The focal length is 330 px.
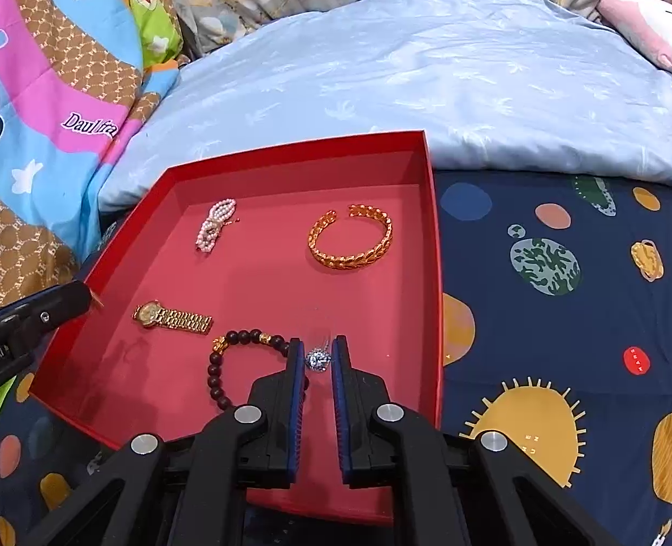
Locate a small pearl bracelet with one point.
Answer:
(212, 226)

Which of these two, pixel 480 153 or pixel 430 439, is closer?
pixel 430 439

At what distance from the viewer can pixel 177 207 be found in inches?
11.84

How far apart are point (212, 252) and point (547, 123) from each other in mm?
316

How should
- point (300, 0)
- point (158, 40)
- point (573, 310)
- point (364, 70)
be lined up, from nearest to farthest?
point (573, 310) < point (364, 70) < point (158, 40) < point (300, 0)

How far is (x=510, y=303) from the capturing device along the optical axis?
177 millimetres

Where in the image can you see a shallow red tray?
(433, 249)

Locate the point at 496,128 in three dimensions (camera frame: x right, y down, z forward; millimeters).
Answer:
(136, -120, 240)

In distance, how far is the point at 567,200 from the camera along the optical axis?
221 mm

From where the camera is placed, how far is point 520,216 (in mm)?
221

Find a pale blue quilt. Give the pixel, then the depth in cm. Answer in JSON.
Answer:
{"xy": [425, 82], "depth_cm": 32.6}

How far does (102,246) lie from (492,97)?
1.499ft

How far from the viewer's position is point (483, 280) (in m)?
0.192

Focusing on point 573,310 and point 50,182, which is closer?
point 573,310

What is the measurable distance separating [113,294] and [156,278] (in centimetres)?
4.2

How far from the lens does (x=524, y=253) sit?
198mm

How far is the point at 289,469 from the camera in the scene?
66 millimetres

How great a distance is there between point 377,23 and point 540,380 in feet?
2.576

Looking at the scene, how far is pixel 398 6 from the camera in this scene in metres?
0.658

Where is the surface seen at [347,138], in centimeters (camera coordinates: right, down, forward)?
(0.9, -10.2, 24.1)

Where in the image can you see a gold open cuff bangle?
(353, 237)

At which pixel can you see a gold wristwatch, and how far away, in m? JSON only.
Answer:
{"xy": [170, 317], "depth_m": 0.217}

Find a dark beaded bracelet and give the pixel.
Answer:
(246, 355)
